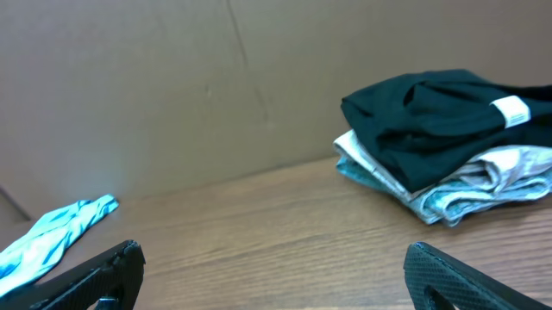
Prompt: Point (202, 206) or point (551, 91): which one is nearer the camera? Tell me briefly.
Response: Point (551, 91) is nearer the lens.

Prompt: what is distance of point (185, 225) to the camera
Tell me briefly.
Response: Its depth is about 55.4cm.

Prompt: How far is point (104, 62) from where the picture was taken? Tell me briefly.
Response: It's roughly 58.9cm from the lens.

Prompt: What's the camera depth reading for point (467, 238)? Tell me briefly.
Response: Roughly 32.3cm.

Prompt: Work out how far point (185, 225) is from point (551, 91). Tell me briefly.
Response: 59.5cm

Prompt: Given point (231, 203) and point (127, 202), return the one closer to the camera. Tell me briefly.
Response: Point (231, 203) is closest.

